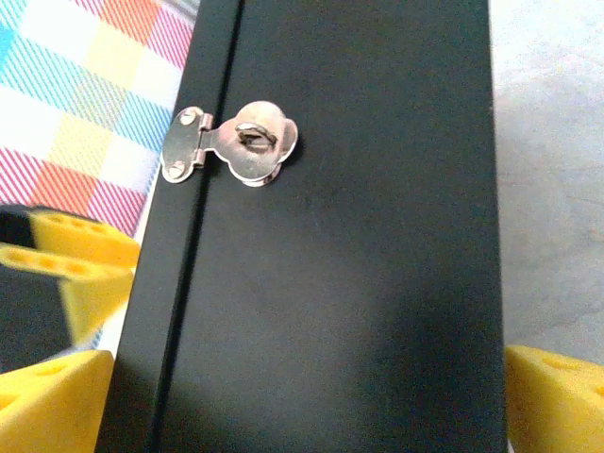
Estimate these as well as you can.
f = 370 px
Find the distance between point (190,117) and the camera. (Unit: centimeters) Reply in plain English.
The z-distance from the camera to point (190,117) is 11.7 cm.

Relative to the camera, is point (380,126) farther off than point (569,24)?
No

Which is at a greater distance from the camera, point (473,83) or point (510,181)? Reply in plain English.
As for point (473,83) and point (510,181), the farther away is point (510,181).

Give the depth of point (296,229) relative to the camera. (Unit: centimeters) Reply in plain English.
The camera depth at point (296,229) is 10.0 cm.

Work out how far point (239,265) is from the camera's viewpoint. (Unit: centimeters) Reply in plain English.
Point (239,265) appears at a camera distance of 10.2 cm.

I need the actual distance from point (569,24) to point (510,181), not the on-screen one. (Unit: centimeters) Reply in plain English.
The distance of point (569,24) from point (510,181) is about 10.2 cm.

